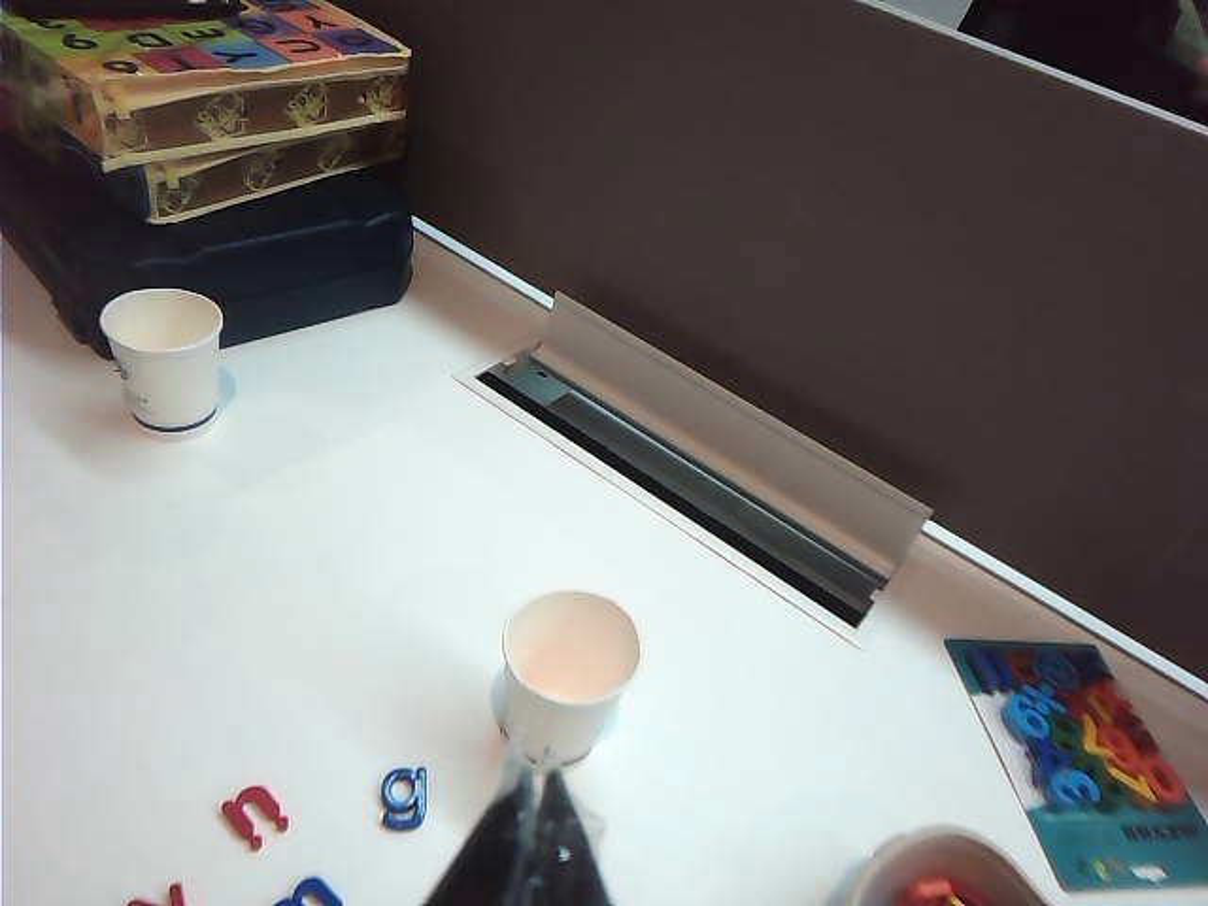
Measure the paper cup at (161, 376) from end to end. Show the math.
Actual size ≈ 9.8 cm
Edge pixels: (161, 289), (161, 433)
Apparent size = 433 - 289 = 144 px
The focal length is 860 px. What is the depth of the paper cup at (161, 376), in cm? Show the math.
Depth = focal length · actual size / apparent size = 860 · 9.8 / 144 = 58.5 cm
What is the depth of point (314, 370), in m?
0.697
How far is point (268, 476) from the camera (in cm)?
59.9
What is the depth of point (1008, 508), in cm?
64.5
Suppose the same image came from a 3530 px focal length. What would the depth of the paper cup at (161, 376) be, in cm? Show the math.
Depth = focal length · actual size / apparent size = 3530 · 9.8 / 144 = 240.2 cm
